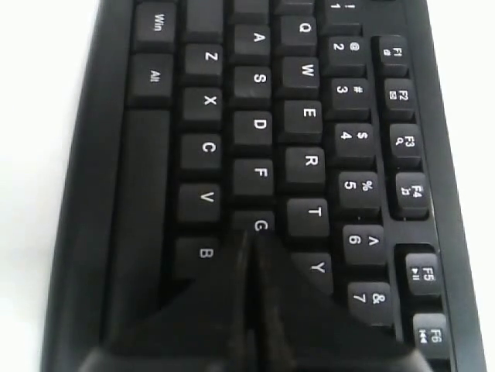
how far should the hand go to the side and up or down to be in front of the keyboard at column 255, row 124
=> 0 centimeters to the right and 4 centimeters up
find the forward offset of the keyboard at column 255, row 124 from the fingertips along the gripper's axis
=> ~4 centimeters
